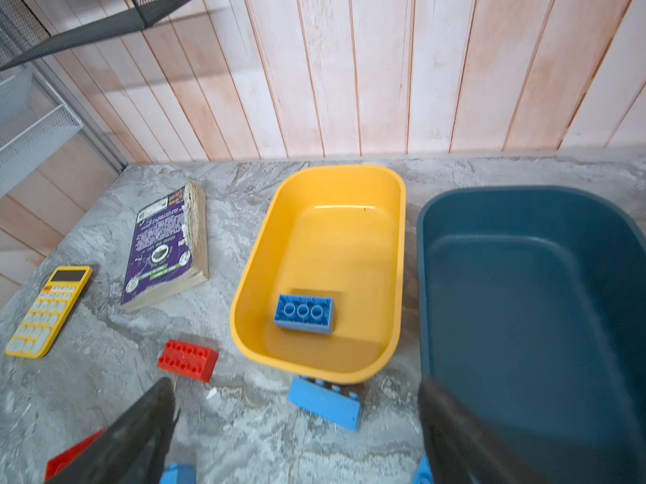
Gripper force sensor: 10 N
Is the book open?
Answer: No, it's closed.
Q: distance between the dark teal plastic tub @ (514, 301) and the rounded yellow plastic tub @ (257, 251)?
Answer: roughly 269 mm
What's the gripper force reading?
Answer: 10 N
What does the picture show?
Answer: A gripper's view of a grey marbled surface with a yellow tub, a dark teal tub, red and blue toy bricks, a book and a yellow calculator.
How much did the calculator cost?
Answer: I can't tell its price from the photo.
